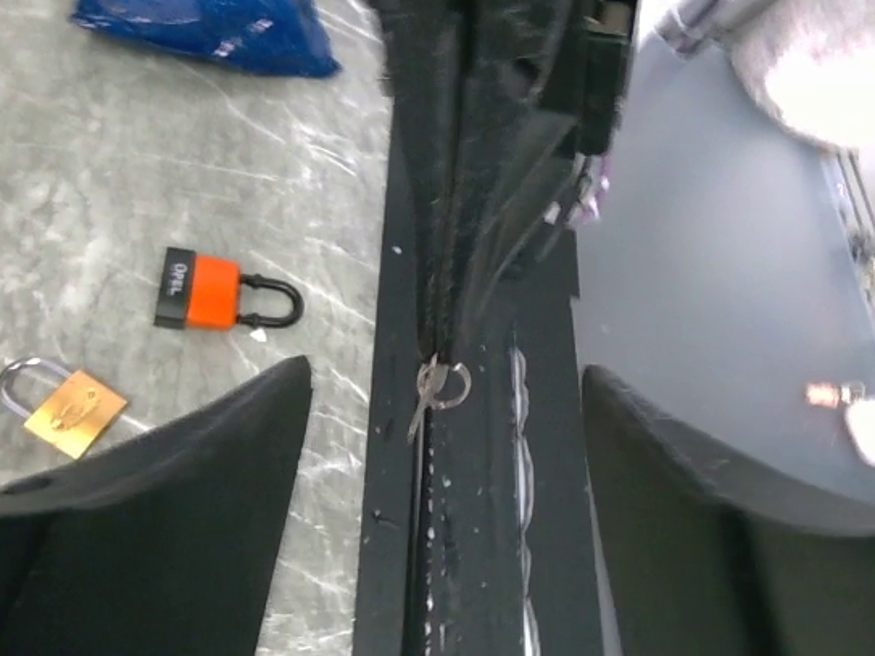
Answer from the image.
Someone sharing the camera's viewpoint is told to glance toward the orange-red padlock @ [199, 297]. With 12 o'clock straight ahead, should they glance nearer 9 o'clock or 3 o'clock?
9 o'clock

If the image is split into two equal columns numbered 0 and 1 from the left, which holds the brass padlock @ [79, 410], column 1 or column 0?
column 0

